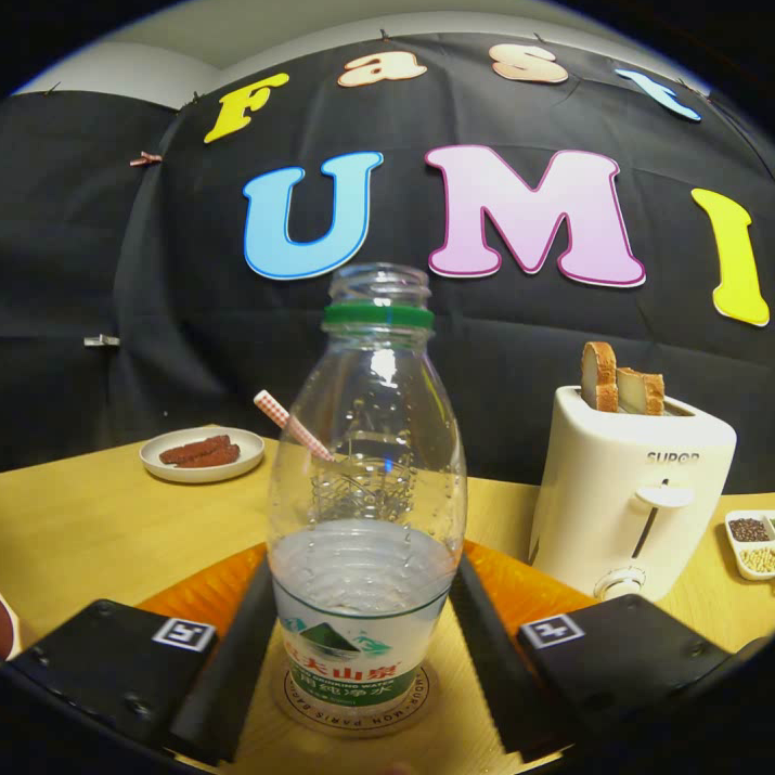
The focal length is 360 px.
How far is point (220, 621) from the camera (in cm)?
7.6
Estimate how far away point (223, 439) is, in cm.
54.7
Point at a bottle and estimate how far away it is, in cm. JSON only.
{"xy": [365, 513], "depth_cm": 9.1}
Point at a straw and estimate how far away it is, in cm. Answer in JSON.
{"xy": [302, 435], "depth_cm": 9.7}
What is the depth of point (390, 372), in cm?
9.8
